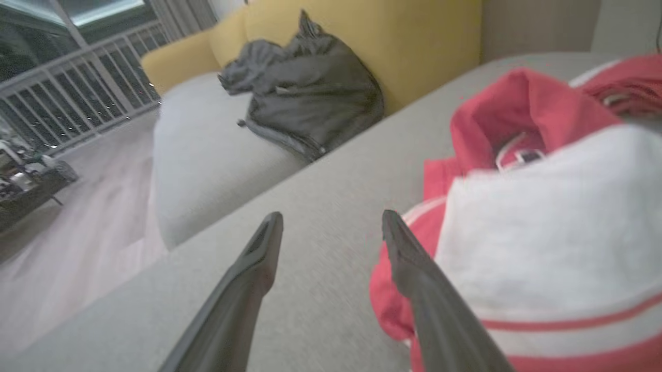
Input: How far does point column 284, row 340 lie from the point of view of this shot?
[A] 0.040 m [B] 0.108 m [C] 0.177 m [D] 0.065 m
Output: [C]
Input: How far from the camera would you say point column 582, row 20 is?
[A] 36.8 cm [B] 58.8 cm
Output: [B]
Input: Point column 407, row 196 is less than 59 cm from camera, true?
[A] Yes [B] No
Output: [A]
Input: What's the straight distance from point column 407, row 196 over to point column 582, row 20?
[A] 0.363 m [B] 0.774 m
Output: [B]
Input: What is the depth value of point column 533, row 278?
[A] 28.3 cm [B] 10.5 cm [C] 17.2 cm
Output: [B]
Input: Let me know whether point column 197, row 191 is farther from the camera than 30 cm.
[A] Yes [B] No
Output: [A]
